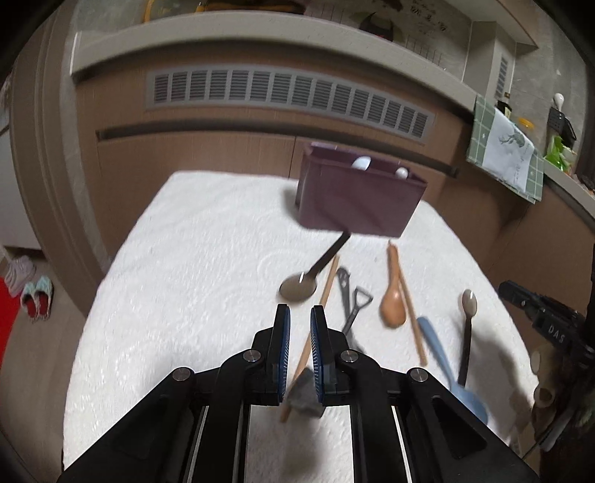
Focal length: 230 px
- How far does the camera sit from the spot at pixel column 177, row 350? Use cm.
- about 16.3 cm
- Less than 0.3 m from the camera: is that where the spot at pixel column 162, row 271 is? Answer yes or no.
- yes
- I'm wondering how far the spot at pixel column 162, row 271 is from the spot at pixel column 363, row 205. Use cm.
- about 27.0 cm
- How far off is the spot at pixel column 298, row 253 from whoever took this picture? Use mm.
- about 285 mm
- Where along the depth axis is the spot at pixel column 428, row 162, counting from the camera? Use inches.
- about 17.9 in
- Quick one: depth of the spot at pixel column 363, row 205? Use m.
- about 0.306 m
